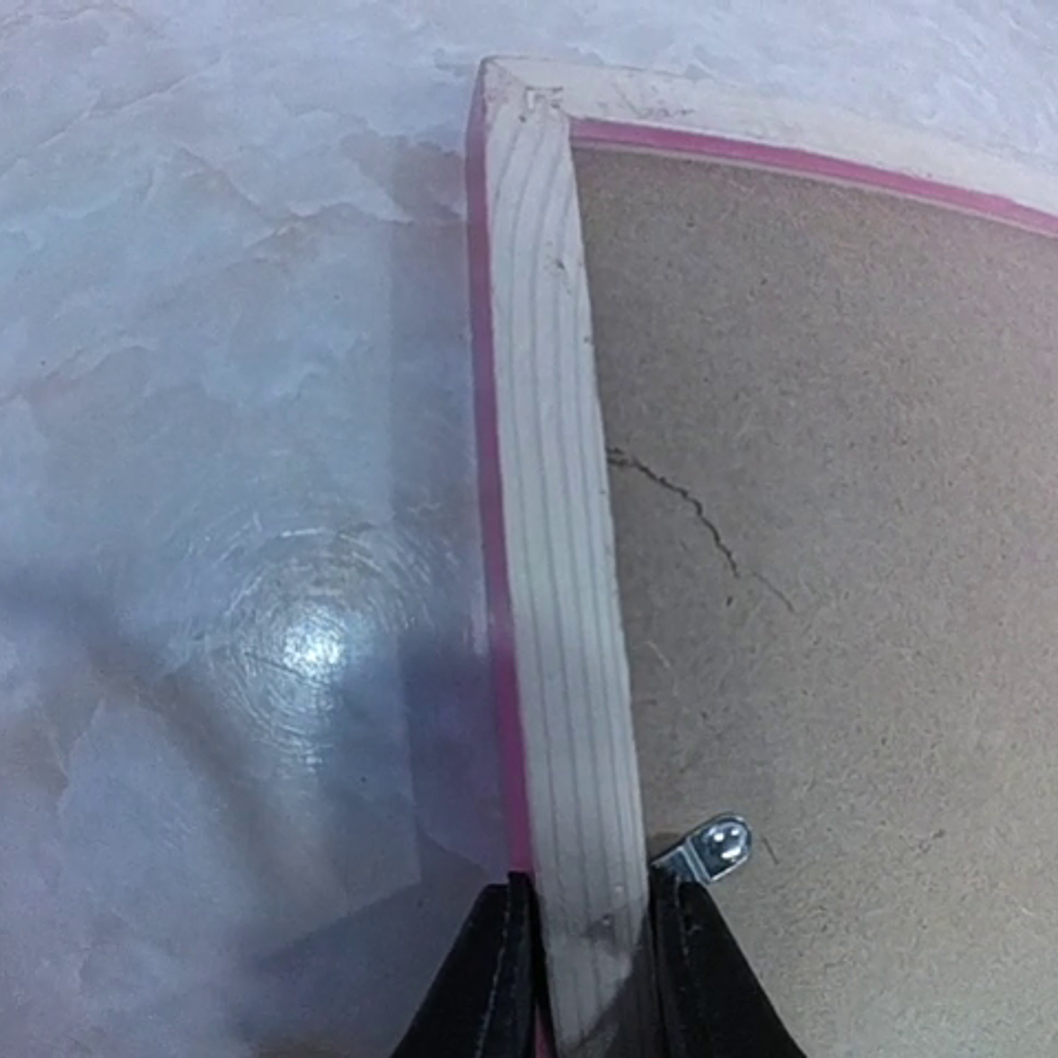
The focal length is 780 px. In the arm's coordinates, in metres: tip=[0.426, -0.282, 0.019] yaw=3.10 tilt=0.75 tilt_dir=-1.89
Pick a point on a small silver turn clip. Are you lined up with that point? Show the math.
Small silver turn clip: at (706, 847)
Spot straight below the gripper: (591, 915)
Gap right in the picture ~ 0.019 m
Gap up in the picture ~ 0.007 m
Picture right, in the arm's axes = (cos(yaw), sin(yaw)) = (cos(3.10), sin(3.10)) = (-0.999, 0.042)
Picture up, in the arm's axes = (-sin(yaw), cos(yaw)) = (-0.042, -0.999)
Move = gap right * picture right + gap up * picture up = 0.019 * (-0.999, 0.042) + 0.007 * (-0.042, -0.999) = (-0.019, -0.006) m
Target = tip + move = (0.426, -0.282) + (-0.019, -0.006) = (0.407, -0.288) m
Distance to move = sqrt((-0.019)**2 + (-0.006)**2) = 0.01992 m
Lined up (within 0.02 m)? 0.01992 < 0.02, so yes
